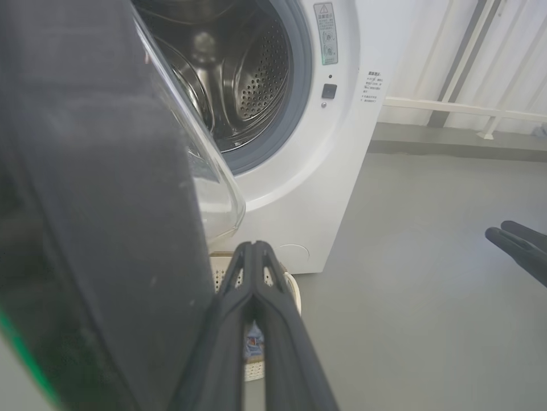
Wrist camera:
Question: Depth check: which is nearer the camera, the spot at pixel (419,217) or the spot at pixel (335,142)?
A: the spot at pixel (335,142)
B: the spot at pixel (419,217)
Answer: A

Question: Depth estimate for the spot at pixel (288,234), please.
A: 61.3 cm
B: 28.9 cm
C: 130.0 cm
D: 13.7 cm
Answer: A

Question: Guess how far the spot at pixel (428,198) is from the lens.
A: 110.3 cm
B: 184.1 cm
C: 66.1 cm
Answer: A

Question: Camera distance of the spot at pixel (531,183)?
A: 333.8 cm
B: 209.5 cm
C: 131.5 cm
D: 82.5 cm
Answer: C

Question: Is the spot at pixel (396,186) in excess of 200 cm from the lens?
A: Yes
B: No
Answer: B

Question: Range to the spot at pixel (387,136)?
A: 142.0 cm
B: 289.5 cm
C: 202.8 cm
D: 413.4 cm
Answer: A

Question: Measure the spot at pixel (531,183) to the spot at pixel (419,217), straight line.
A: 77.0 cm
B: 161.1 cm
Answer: A

